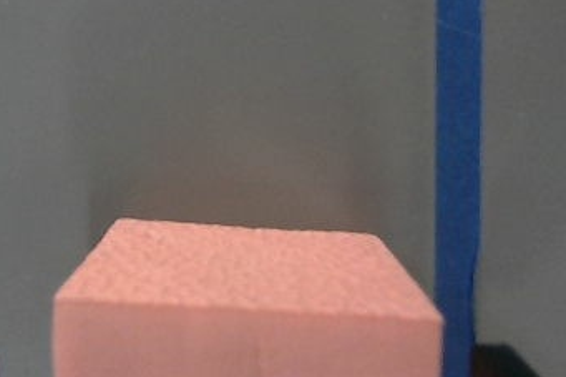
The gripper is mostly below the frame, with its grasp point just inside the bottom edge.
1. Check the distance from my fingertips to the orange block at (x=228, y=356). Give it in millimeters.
47 mm
